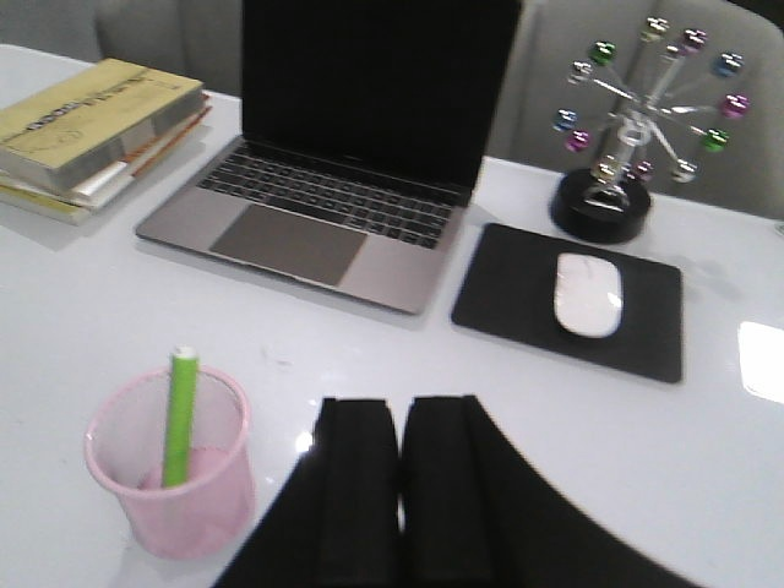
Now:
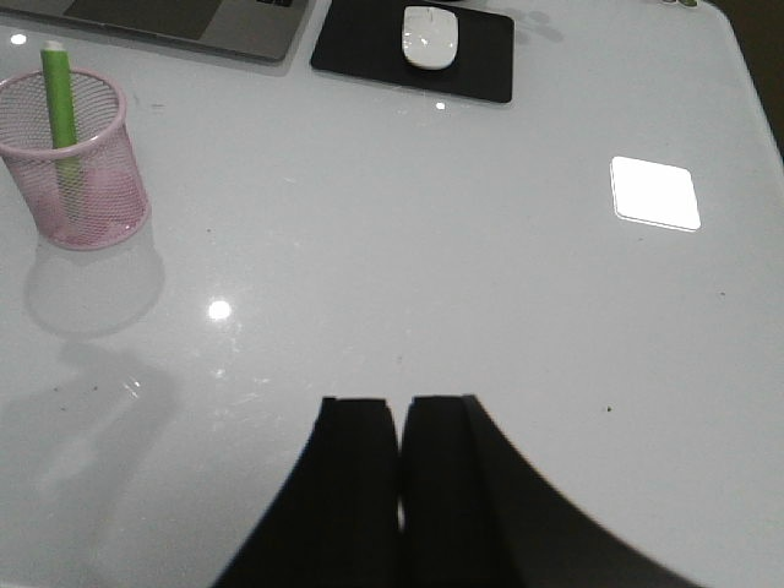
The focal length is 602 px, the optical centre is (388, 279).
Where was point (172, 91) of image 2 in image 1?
[301, 344]
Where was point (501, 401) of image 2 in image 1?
out of view
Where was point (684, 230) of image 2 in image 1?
out of view
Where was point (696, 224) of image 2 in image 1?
out of view
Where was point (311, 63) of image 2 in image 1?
[451, 317]
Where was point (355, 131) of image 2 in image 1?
[497, 412]
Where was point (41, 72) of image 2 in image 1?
[167, 373]
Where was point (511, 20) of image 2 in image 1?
[679, 271]
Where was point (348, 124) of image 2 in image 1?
[488, 401]
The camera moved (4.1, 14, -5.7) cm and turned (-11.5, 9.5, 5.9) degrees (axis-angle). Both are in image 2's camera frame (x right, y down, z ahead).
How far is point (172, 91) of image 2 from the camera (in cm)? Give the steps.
Match in image 1: (301, 344)
Lens distortion: small
Without the rotation = (301, 344) rotated by (11.5, -9.5, -5.9) degrees = (197, 237)
Parallax in y = 237 - 91 = 146 px
Pixels from centre = 237 - 279 = -42 px
Depth = (focal length * move down - pixels from centre * move ahead) / parallax = (602 * 14 - (-42) * (-5.7)) / 146 = (8428 - 239.4) / 146 = 8188.6 / 146 = 56.1 cm
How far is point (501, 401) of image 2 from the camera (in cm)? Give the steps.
Match in image 1: out of view, so can't triangulate
Depth by eye ≈ 41.8 cm
